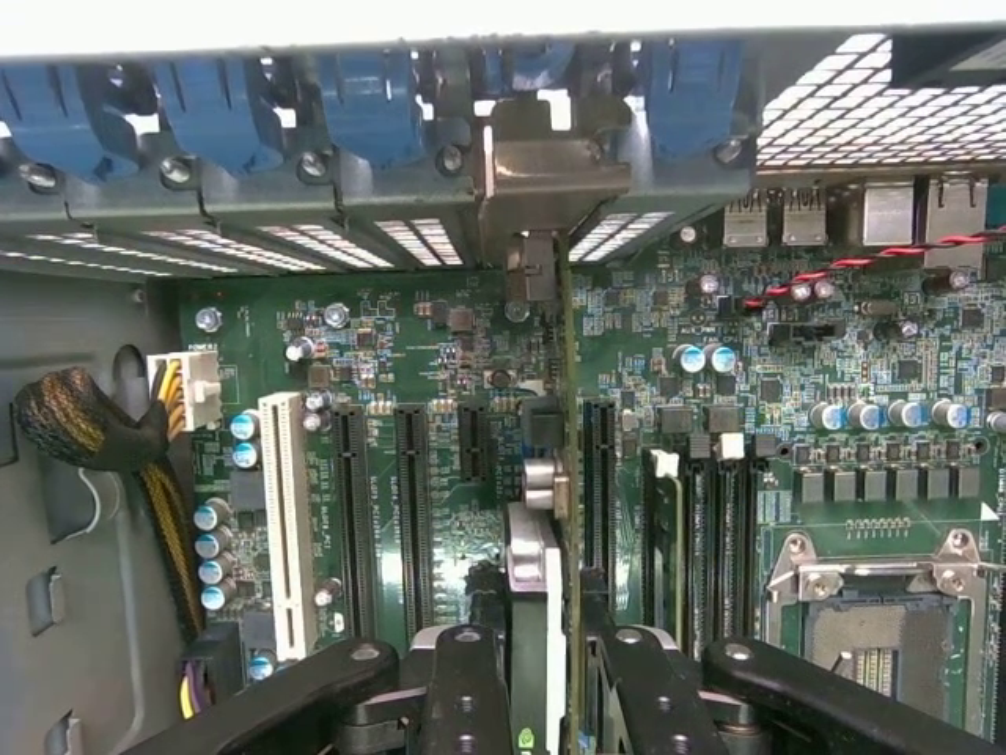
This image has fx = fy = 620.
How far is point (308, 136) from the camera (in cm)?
8.9
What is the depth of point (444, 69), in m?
0.088
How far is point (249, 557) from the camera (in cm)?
20.8
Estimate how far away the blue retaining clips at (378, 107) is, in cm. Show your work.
Real span ≈ 1.2 cm
Endpoints: (326, 114), (417, 102)
Apparent span = √((417 − 326)² + (114 − 102)²) = 92 px
Distance = focal length × real span / apparent span = 620 × 1.2 / 92 = 8.1 cm
